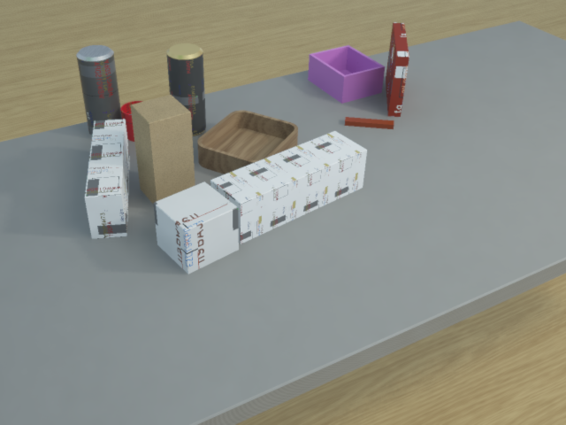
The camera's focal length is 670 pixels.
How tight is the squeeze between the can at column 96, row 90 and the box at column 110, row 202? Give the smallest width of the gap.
~55 millimeters.
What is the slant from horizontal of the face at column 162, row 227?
~90°.
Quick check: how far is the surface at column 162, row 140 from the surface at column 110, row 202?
~100 millimeters.
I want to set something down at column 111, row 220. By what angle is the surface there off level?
~90°.
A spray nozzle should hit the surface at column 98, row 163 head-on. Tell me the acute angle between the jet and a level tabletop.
~90°.
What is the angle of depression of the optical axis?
~36°.
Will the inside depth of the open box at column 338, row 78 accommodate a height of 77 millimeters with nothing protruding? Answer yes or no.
No.
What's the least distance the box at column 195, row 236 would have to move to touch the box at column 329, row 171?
~9 millimeters.
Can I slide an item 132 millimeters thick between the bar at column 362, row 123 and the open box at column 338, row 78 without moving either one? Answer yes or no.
No.
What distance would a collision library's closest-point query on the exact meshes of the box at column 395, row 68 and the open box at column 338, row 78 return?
~8 millimeters.
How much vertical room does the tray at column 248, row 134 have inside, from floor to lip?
~29 millimeters.
